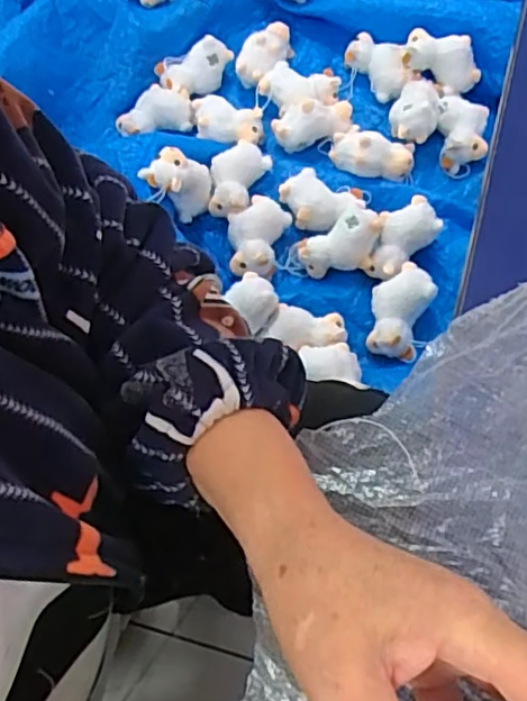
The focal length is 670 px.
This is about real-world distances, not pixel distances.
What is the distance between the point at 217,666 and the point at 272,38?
86.2 centimetres

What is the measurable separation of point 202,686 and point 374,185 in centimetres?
68.3

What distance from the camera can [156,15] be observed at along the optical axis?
3.263 feet

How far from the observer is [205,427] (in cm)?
29.2

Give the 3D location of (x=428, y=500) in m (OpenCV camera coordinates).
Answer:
(0.074, 0.067, 0.308)

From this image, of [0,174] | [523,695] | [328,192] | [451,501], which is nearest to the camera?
[523,695]

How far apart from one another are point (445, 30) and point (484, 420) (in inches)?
33.60

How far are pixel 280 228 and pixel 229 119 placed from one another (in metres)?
0.201

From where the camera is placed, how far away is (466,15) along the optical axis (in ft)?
3.129

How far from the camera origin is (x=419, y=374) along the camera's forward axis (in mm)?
308

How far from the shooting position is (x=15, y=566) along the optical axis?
0.242m

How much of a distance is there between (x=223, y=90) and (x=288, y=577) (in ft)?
3.017

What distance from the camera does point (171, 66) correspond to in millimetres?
988

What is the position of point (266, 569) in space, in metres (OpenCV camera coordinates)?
(0.001, 0.080, 0.253)

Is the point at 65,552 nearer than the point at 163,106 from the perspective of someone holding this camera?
Yes

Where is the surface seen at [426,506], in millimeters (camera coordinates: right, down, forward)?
(73, 69, 307)

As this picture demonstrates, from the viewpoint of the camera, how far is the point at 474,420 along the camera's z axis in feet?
1.031

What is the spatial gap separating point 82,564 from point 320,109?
2.765 ft

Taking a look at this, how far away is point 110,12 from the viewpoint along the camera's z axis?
954 millimetres

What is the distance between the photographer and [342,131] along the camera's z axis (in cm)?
97.2

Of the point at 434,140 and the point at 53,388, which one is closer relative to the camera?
the point at 53,388

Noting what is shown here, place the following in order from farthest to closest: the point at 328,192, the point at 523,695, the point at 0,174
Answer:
the point at 328,192 → the point at 0,174 → the point at 523,695
